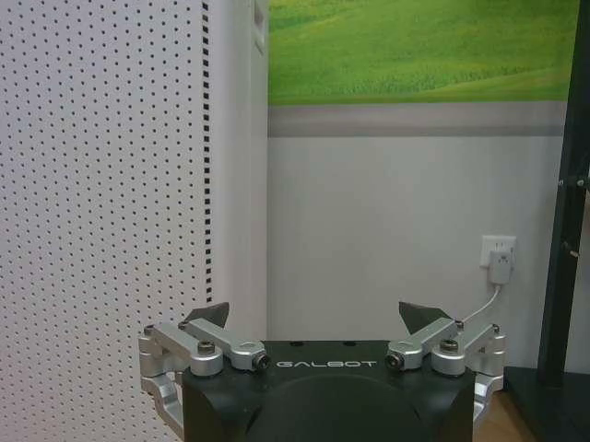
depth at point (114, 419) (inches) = 21.9
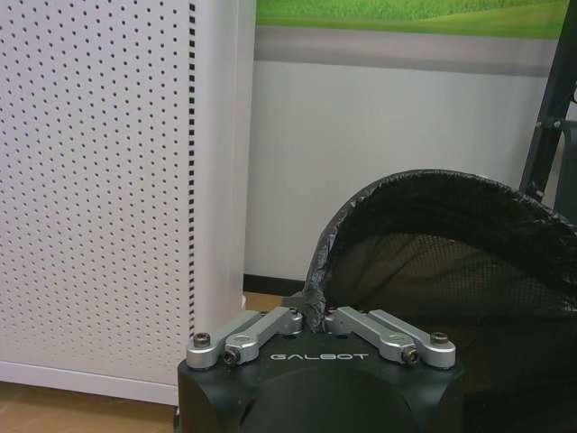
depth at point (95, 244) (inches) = 21.1
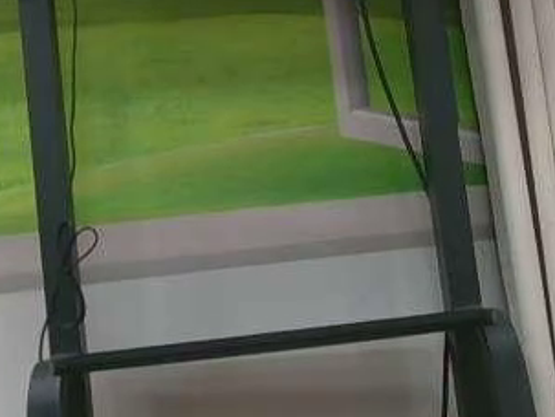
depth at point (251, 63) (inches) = 43.8
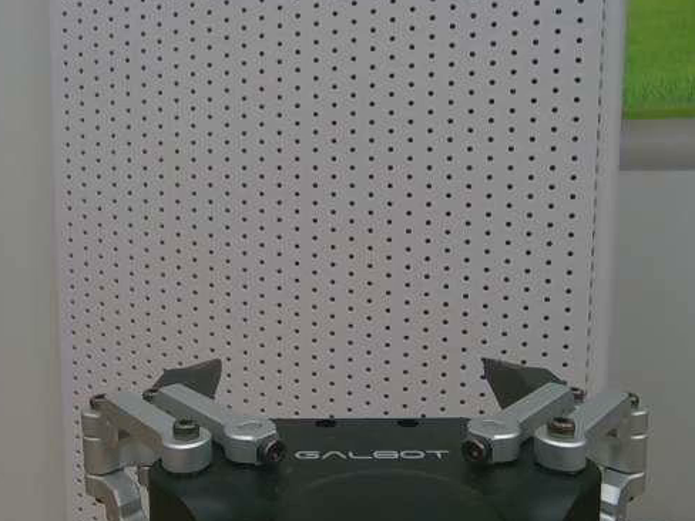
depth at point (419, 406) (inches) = 20.3
